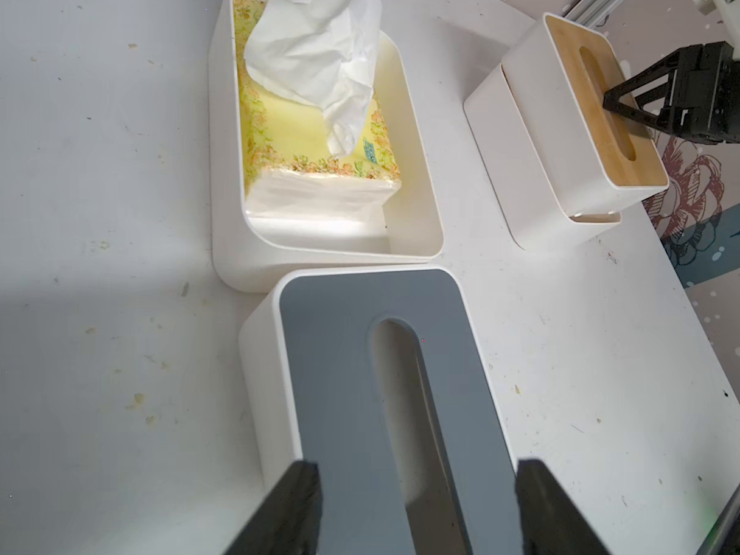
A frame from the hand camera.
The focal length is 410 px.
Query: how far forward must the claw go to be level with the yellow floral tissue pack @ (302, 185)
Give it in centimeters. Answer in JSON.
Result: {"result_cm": 16.2}
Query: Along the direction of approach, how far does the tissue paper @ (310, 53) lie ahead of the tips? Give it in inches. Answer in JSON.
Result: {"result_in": 8.1}
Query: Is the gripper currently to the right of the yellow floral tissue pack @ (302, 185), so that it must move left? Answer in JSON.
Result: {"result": true}
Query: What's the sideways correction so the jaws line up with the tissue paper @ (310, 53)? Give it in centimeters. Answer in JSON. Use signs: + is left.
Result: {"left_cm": 6.7}
